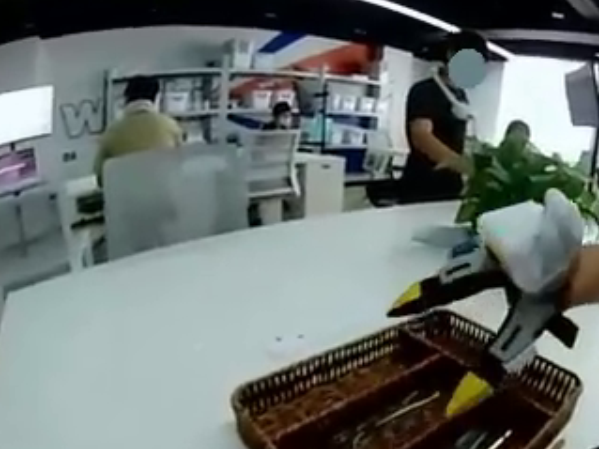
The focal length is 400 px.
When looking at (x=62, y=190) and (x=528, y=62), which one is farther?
(x=528, y=62)

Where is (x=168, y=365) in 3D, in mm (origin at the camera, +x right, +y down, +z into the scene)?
(-194, 187, 518)

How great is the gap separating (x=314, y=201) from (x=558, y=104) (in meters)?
3.71

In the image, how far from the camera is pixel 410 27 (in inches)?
209.57

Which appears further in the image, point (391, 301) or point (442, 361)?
point (391, 301)

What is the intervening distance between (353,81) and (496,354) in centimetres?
569.5

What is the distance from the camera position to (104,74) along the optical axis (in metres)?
4.07

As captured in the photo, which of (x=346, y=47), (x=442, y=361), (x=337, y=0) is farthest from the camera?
(x=346, y=47)

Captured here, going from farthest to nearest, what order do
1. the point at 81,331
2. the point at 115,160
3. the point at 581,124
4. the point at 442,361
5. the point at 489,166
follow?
the point at 581,124
the point at 115,160
the point at 489,166
the point at 81,331
the point at 442,361

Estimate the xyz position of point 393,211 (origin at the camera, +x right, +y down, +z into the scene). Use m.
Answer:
(0.336, -0.051, 1.410)

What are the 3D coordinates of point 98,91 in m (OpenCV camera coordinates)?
(-2.410, -1.667, 4.093)

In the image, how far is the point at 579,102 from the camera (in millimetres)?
1757

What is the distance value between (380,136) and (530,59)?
2.52 metres

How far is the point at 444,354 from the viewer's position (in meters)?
0.45

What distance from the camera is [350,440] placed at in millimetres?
364

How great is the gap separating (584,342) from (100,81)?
4974 mm

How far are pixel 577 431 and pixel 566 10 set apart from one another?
510.3cm

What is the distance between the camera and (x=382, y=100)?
18.735ft

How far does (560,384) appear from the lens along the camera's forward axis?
0.39 m

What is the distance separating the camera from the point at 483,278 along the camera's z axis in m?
0.32

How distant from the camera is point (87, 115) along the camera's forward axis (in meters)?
4.10

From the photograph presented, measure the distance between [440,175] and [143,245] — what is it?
4.159 feet

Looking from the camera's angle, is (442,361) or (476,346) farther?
(476,346)
